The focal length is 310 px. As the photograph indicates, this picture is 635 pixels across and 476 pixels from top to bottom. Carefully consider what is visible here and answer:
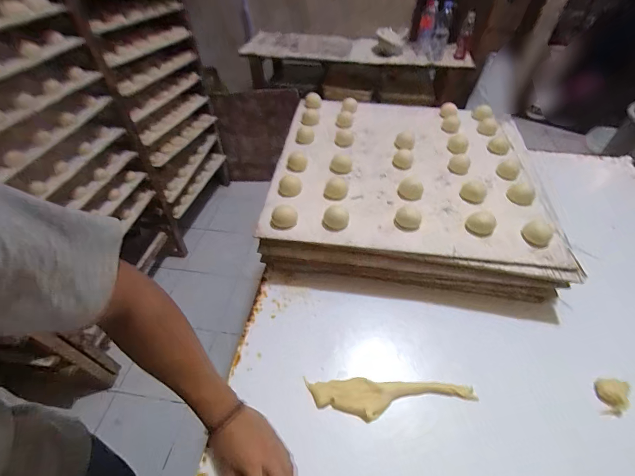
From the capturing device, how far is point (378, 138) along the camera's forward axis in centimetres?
84.7

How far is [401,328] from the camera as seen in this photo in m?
0.582

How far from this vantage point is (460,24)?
1.636 m

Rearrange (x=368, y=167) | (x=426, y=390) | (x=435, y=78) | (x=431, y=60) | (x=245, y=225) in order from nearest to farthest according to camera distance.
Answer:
1. (x=426, y=390)
2. (x=245, y=225)
3. (x=368, y=167)
4. (x=431, y=60)
5. (x=435, y=78)

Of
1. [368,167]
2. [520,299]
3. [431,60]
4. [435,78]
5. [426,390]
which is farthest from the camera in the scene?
[435,78]

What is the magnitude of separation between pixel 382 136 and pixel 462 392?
2.061ft

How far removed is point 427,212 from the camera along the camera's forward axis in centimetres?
64.1

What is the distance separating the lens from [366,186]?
0.708 metres

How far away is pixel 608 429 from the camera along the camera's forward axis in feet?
1.952

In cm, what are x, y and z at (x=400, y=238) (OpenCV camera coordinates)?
(16.0, 0.0, 60.5)

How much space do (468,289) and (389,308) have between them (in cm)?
18.3

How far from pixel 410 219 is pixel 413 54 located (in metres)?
1.701

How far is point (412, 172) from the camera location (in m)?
0.732

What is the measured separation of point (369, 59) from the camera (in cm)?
177.5

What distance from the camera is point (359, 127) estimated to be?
2.879 feet

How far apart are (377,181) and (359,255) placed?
211mm

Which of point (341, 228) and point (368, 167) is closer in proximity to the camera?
point (341, 228)

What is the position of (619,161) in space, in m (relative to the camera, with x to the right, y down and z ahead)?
(0.969, -0.245, 1.005)

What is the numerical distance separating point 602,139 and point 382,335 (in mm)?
2275

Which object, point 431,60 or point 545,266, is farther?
point 431,60

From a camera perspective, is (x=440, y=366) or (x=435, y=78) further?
(x=435, y=78)

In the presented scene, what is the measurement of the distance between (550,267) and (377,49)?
1.619 meters

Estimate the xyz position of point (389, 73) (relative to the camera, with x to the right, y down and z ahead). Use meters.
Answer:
(0.425, -0.968, 1.851)
